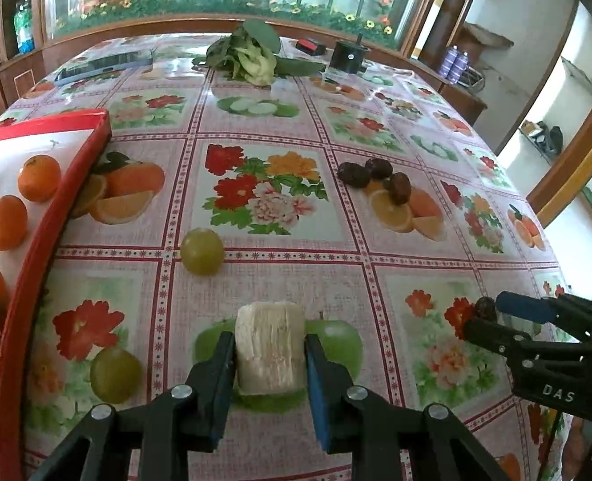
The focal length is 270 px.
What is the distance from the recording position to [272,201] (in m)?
0.181

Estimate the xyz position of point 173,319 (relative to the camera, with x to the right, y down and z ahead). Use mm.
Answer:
(-59, 37, 118)

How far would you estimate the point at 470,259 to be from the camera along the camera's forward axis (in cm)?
20.8

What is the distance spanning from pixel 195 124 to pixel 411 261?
0.209 m

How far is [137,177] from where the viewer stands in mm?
167

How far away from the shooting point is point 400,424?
61 mm

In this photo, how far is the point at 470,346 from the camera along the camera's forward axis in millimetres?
154

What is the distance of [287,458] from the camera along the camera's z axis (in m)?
0.091

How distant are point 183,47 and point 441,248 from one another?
50.1 cm

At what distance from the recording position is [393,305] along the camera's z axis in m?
0.156

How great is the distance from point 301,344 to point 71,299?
12.1 centimetres

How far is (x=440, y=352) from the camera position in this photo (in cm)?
14.5

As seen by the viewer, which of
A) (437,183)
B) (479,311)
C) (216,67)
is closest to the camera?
(479,311)

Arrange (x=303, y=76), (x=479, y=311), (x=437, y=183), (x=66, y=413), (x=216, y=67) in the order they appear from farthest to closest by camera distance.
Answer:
(x=303, y=76) > (x=216, y=67) > (x=437, y=183) > (x=479, y=311) > (x=66, y=413)

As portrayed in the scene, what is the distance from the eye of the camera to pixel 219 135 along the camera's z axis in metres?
0.215

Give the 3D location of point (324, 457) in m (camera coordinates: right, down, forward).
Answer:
(0.015, 0.096, 0.094)

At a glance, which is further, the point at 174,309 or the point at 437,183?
the point at 437,183

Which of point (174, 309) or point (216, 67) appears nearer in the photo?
point (174, 309)

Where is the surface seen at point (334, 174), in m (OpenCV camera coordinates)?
(0.031, -0.054, 0.217)

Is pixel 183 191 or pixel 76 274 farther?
pixel 183 191

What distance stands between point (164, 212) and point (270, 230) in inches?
2.64

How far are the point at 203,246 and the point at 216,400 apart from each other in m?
0.076

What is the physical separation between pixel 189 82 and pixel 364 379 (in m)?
0.344
